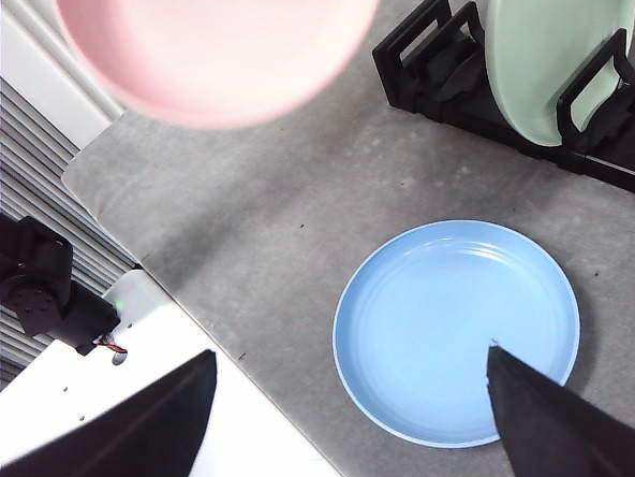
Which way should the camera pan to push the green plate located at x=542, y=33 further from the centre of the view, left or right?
left
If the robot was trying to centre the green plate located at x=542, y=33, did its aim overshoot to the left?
yes
